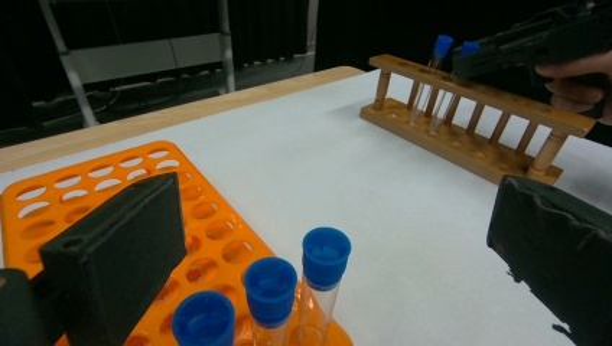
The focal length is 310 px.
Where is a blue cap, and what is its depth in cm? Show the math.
Location: (205, 315)
Endpoints: (173, 318), (234, 318)
Size in the image = 234 - 173 = 61 px
True size: about 1.6 cm
Depth = focal length * true size / size in the image = 310 * 1.6 / 61 = 8.1 cm
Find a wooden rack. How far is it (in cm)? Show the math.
Location: (494, 160)
Endpoints: (376, 97), (556, 155)
Size in the image = sqrt((556 - 376)^2 + (155 - 97)^2) = 189 px
True size: about 21.5 cm
Depth = focal length * true size / size in the image = 310 * 21.5 / 189 = 35.3 cm
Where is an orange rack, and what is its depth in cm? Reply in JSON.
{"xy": [48, 199], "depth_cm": 21.9}
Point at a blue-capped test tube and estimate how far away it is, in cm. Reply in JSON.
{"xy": [325, 244], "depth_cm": 11.0}
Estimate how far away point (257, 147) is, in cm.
37.4
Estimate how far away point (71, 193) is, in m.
0.24
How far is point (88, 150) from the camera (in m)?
0.35
